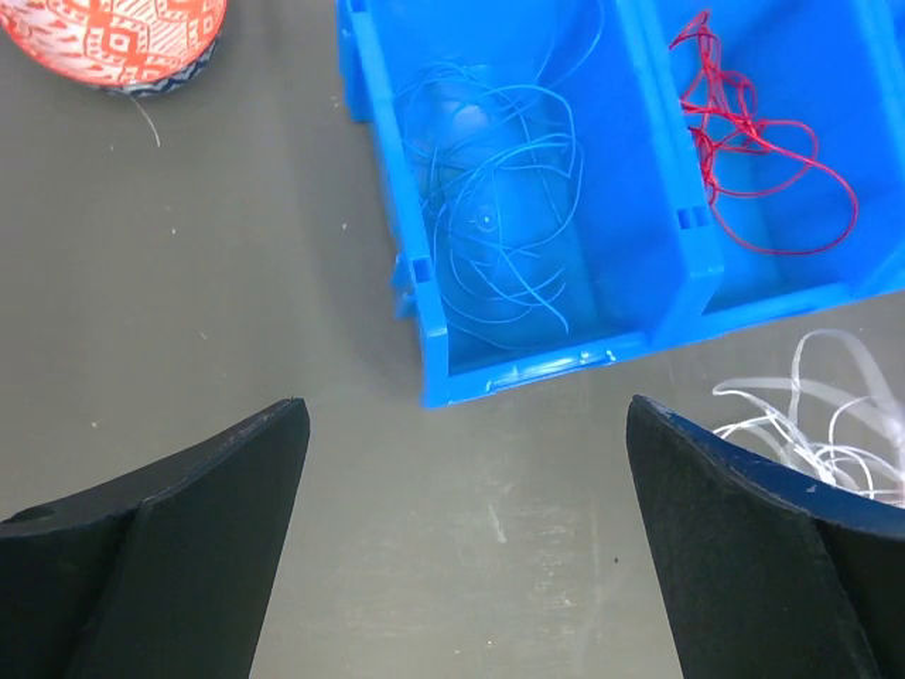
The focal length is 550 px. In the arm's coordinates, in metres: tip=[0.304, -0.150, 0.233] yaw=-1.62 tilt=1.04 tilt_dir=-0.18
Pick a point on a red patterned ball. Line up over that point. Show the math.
Red patterned ball: at (120, 36)
Where the gripper would land: (395, 420)
Gap right in the image ≈ -0.177 m
Gap up in the image ≈ 0.236 m
Image right, in the arm's axes = (cos(yaw), sin(yaw)) = (cos(-1.62), sin(-1.62)) = (-0.049, -0.999)
Image up, in the arm's axes = (-sin(yaw), cos(yaw)) = (0.999, -0.049)
Move = gap right · image right + gap up · image up = -0.177 · (-0.049, -0.999) + 0.236 · (0.999, -0.049) = (0.244, 0.165) m
Target = tip + move = (0.304, -0.150) + (0.244, 0.165) = (0.548, 0.015) m
Length of the move = √(0.244² + 0.165²) = 0.295 m
Lined up to begin with (within 0.02 m)? 0.295 ≥ 0.02, so no
